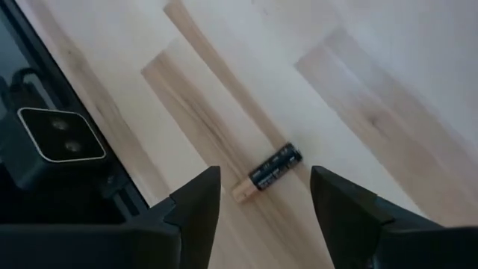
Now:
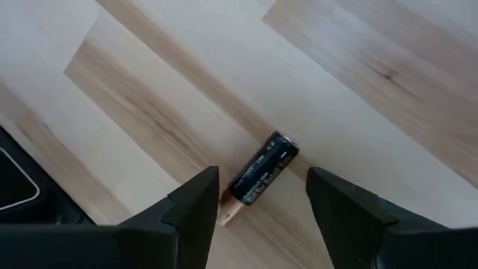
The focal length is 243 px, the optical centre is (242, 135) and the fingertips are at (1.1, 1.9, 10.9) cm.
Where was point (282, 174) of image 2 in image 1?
[288, 173]
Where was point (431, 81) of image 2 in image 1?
[399, 128]
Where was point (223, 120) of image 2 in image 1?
[253, 129]
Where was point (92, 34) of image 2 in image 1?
[168, 49]
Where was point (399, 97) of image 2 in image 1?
[377, 135]
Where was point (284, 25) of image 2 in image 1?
[307, 72]
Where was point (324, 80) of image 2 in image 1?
[329, 115]
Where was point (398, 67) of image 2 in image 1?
[379, 115]
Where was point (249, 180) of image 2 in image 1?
[264, 172]
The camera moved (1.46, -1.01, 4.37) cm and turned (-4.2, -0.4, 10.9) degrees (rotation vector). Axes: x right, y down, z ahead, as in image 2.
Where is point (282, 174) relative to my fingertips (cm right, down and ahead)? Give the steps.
Same point in image 1: (288, 173)
Lens distortion: small
Without the rotation = (288, 173) rotated by (4.2, 0.4, -10.9) degrees = (294, 146)
Parallax in y = 146 − 174 = -28 px
Pixels from centre = 146 − 135 = 11 px
Depth = (focal length × move down − pixels from centre × move ahead) / parallax = (243 × (-1.01) − 11 × 4.37) / (-28) = (-245.43 − 48.07) / (-28) = -293.5 / (-28) = 10.5 cm
Right of the camera = (x − centre x) × depth / focal length = (282 − 242) × 10.5 / 243 = 1.7 cm
Down from the camera = (y − centre y) × depth / focal length = (174 − 135) × 10.5 / 243 = 1.7 cm
From the fingertips = (right, down, depth) − fingertips = (1.7, 1.7, 10.5) − (1.1, 1.9, 10.9) = (0.6, -0.2, -0.4) cm
Between the fingers? yes
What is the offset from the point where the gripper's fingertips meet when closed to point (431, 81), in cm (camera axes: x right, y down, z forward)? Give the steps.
Same point in image 1: (399, 128)
Lens distortion: small
Without the rotation = (399, 128) rotated by (4.2, 0.4, -10.9) degrees = (397, 80)
Parallax in x = 397 − 431 = -34 px
Pixels from centre = 397 − 242 = 155 px
Depth = (focal length × move right − pixels from centre × move ahead) / parallax = (243 × 1.46 − 155 × 4.37) / (-34) = (354.78 − 677.35) / (-34) = -322.57 / (-34) = 9.5 cm
Right of the camera = (x − centre x) × depth / focal length = (431 − 242) × 9.5 / 243 = 7.4 cm
Down from the camera = (y − centre y) × depth / focal length = (81 − 135) × 9.5 / 243 = -2.1 cm
From the fingertips = (right, down, depth) − fingertips = (7.4, -2.1, 9.5) − (1.1, 1.9, 10.9) = (6.3, -4.0, -1.4) cm
Between the fingers? no
